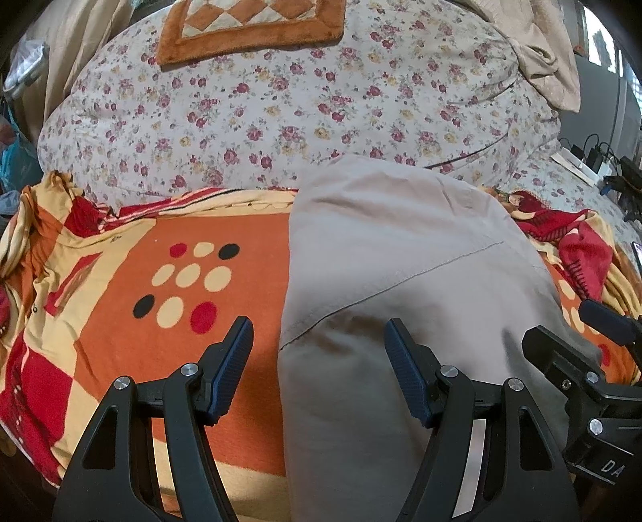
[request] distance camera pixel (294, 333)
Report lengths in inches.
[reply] 5.7 inches
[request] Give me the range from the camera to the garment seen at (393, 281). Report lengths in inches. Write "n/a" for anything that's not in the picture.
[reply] 5.8 inches
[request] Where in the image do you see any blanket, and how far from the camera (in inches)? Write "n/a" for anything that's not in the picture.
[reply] (140, 289), 9.2 inches
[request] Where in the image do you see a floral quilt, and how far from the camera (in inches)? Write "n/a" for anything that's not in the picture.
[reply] (280, 108), 15.2 inches
